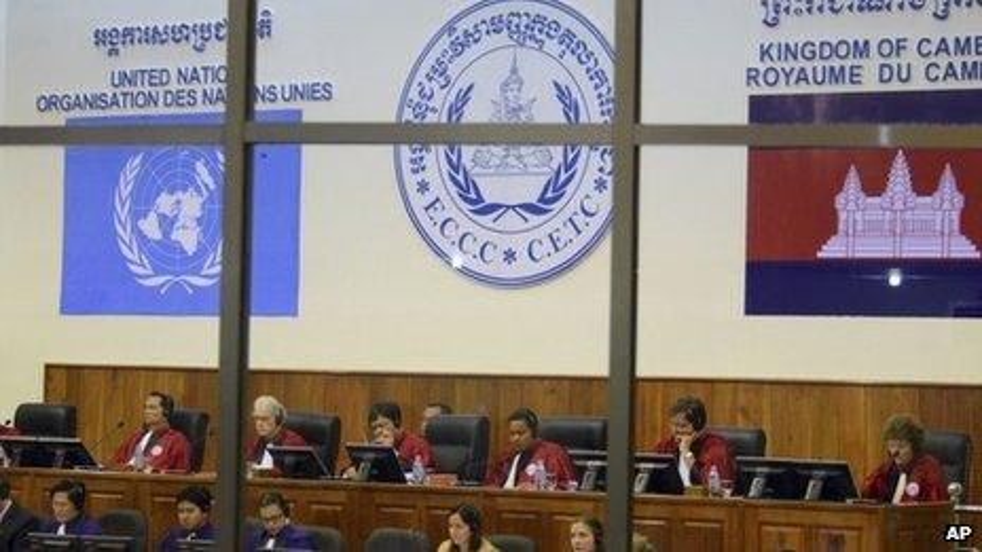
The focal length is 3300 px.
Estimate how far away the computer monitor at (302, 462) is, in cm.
1259.6
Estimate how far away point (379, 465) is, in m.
13.942
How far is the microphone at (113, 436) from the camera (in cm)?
1375.9
